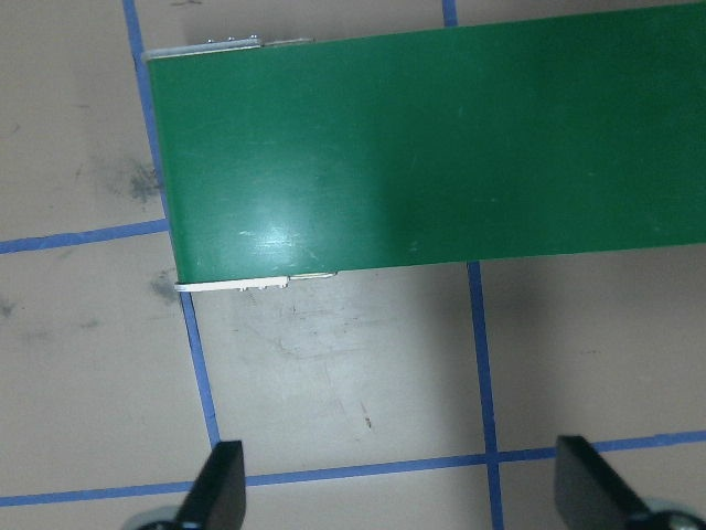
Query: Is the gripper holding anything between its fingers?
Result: No, there is nothing between the gripper's fingers.
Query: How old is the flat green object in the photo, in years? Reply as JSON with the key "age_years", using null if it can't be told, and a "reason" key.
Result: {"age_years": null, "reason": "The photo does not show how old the green object is."}
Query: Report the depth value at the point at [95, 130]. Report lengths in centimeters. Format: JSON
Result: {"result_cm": 41.5}
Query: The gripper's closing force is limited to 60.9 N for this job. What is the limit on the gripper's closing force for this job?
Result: The gripper's closing force is limited to 60.9 N.
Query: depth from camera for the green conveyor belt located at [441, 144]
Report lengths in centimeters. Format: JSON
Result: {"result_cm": 33.7}
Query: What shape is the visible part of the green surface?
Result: The visible part of the green surface is roughly a long rectangle.
